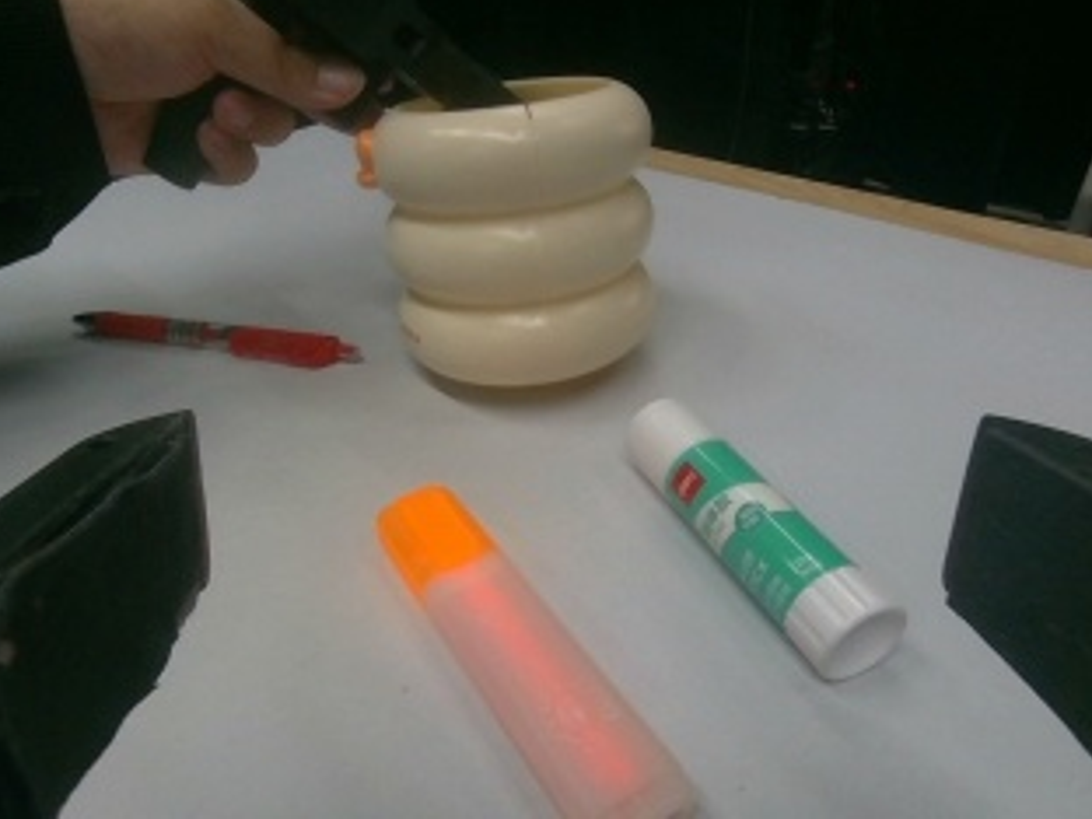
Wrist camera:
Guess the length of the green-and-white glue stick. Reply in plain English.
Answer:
Looks like 3.8 inches.
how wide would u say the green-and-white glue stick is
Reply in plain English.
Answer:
I'd estimate 1.0 inches.
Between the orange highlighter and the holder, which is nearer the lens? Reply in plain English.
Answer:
The orange highlighter is closer.
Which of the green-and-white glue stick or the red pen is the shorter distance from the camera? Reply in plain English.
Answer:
That would be the green-and-white glue stick.
